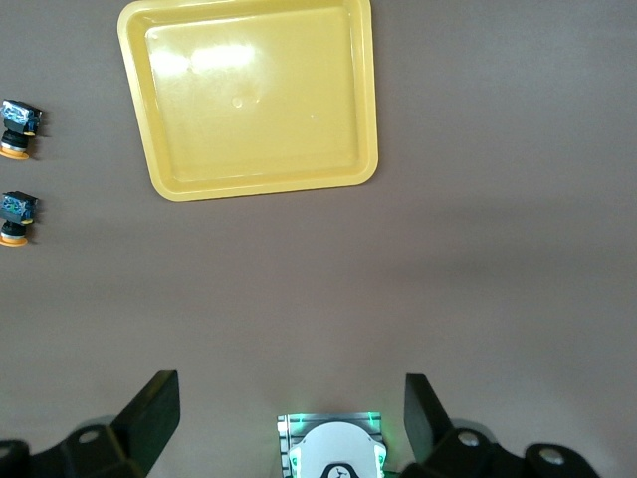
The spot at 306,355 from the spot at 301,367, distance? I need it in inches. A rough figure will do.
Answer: 1 inch
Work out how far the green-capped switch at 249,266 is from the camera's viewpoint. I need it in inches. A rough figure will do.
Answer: This photo doesn't show any green-capped switch.
